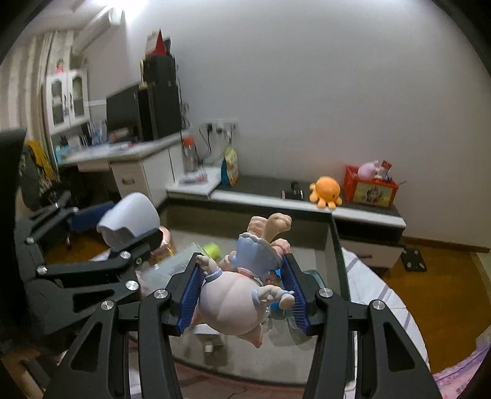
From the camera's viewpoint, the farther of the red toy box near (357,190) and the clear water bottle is the clear water bottle.
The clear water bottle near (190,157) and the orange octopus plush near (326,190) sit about 89 cm from each other.
